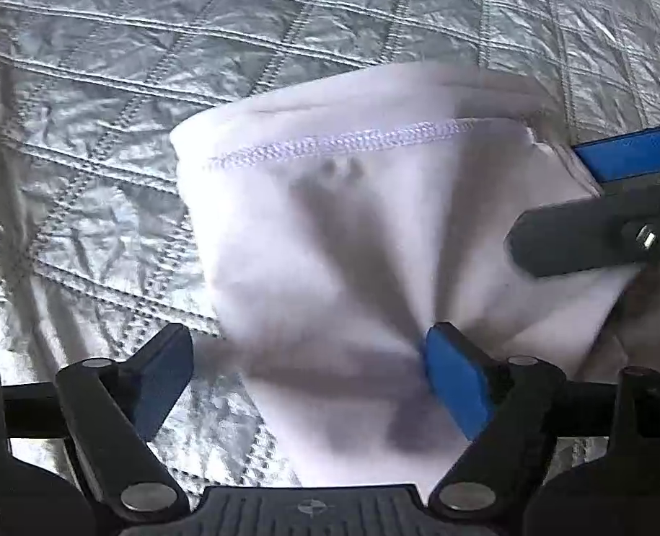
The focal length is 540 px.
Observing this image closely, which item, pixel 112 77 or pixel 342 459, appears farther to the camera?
pixel 112 77

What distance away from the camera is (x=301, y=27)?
26.2cm

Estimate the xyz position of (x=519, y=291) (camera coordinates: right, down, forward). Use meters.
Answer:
(0.059, 0.008, 0.161)

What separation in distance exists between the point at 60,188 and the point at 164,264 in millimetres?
57

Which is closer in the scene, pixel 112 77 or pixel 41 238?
pixel 41 238

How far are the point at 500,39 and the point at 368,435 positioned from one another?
0.773 ft

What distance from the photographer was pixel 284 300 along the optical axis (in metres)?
0.146

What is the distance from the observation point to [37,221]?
0.593 feet

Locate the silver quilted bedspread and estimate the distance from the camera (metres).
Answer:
[97,19], 0.252 metres

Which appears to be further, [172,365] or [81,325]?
[81,325]

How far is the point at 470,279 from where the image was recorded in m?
0.160

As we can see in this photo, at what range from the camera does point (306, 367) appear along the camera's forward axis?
0.146 meters

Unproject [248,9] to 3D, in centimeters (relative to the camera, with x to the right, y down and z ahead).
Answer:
(-4.3, -13.8, 26.3)

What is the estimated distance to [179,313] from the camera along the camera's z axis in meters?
0.170

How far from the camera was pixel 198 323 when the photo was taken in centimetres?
16.9

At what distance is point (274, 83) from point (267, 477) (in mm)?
170

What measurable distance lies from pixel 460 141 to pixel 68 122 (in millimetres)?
163

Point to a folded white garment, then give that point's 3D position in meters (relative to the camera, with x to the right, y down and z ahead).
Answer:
(371, 250), at (0.012, -0.005, 0.153)

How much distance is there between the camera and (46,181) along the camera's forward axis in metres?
0.191
